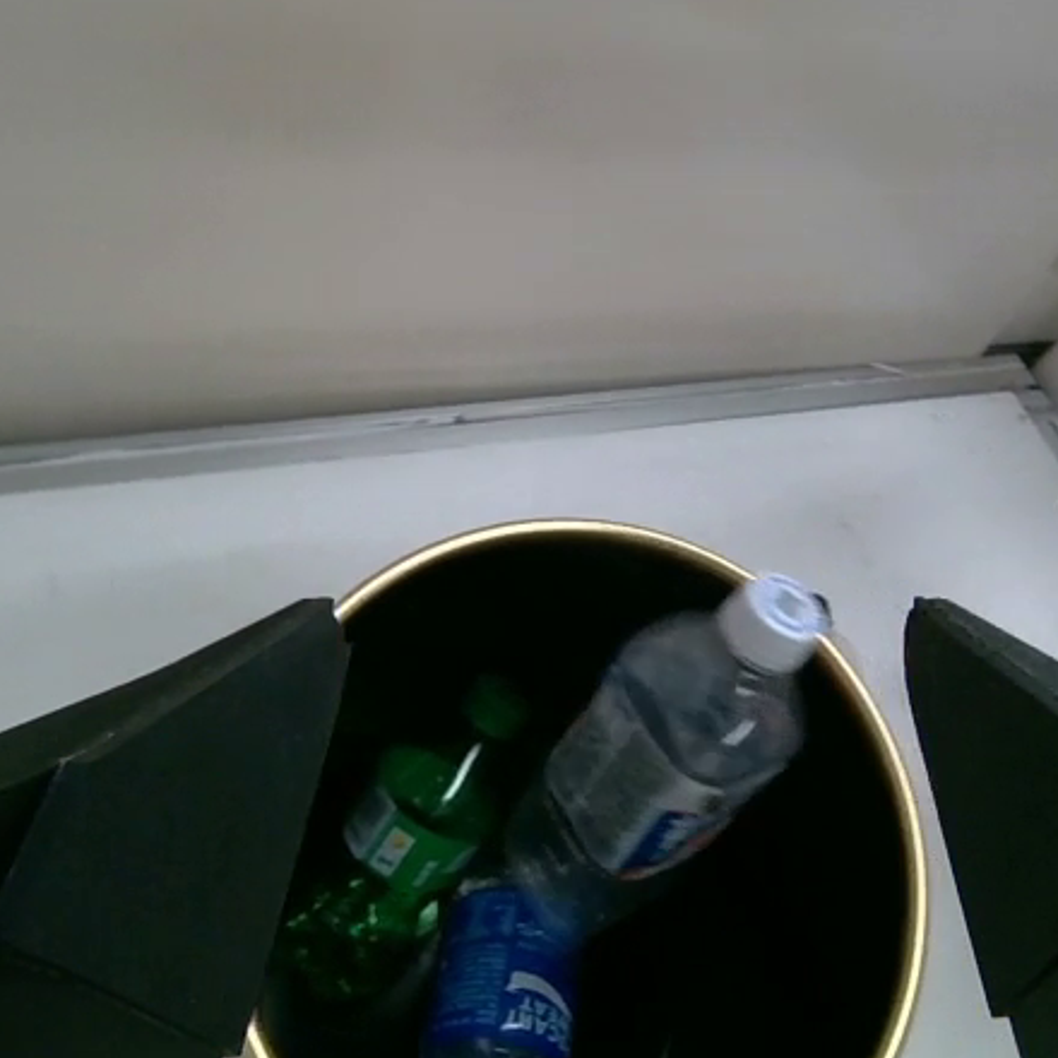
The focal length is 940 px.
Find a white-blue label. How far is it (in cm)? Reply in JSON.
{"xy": [655, 761], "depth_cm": 33.1}
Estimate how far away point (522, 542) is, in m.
0.339
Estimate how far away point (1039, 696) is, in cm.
9.9
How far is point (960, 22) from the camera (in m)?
0.592
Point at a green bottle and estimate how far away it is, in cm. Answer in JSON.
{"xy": [393, 825], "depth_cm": 40.2}
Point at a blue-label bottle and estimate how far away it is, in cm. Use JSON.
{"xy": [494, 984], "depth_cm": 37.6}
